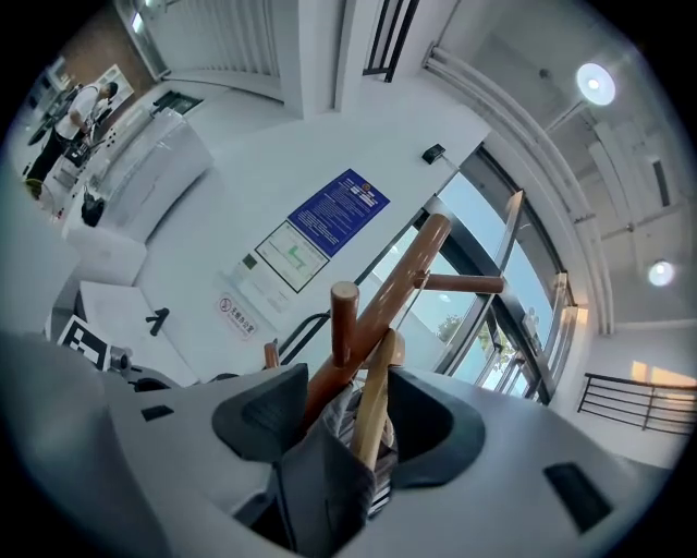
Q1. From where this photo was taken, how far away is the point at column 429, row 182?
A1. 87.3cm.

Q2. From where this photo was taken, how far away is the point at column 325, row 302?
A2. 71.1cm.

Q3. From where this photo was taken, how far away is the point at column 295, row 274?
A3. 70.5cm.

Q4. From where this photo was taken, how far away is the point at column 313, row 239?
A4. 73.1cm.

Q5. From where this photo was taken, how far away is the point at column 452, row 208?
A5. 129.0cm.

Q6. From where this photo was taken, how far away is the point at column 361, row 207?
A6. 77.9cm.

